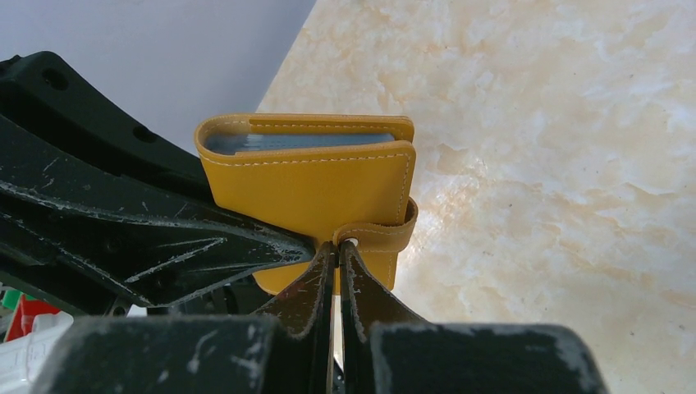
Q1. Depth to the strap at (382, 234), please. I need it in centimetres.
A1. It's roughly 14.7 cm from the lens.

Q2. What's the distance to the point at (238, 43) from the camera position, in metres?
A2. Maybe 0.538 m.

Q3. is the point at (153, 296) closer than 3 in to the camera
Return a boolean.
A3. false

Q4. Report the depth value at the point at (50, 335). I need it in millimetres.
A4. Looks like 339 mm.

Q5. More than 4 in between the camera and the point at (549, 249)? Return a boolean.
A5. true

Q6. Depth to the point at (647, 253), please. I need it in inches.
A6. Somewhere near 9.2 in.

